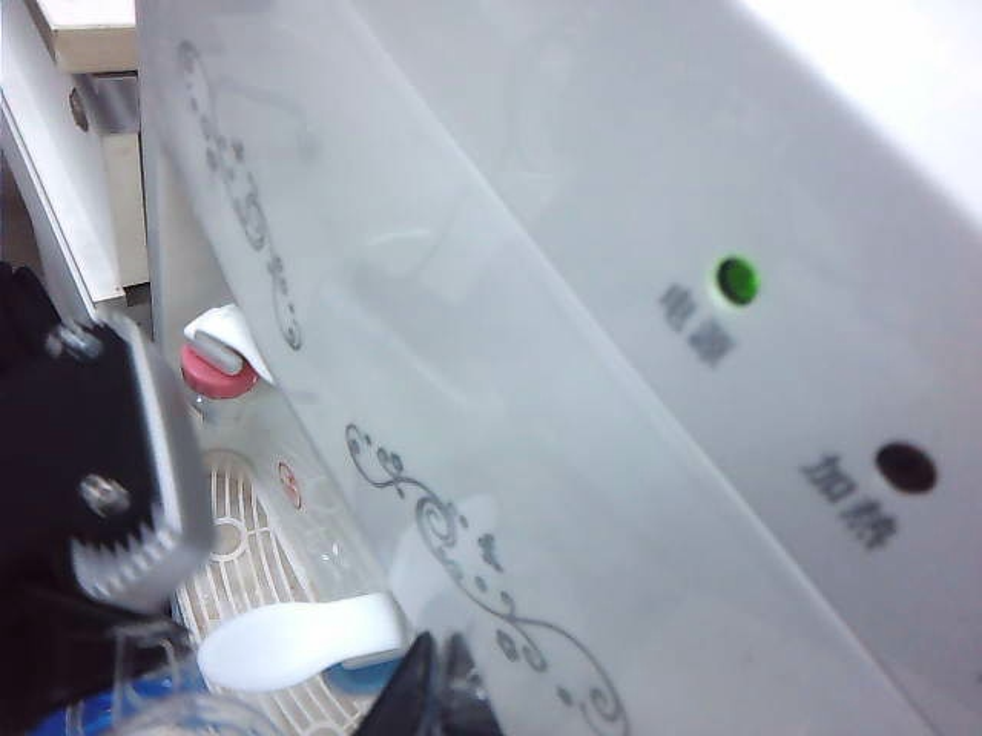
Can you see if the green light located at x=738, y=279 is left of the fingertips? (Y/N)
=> N
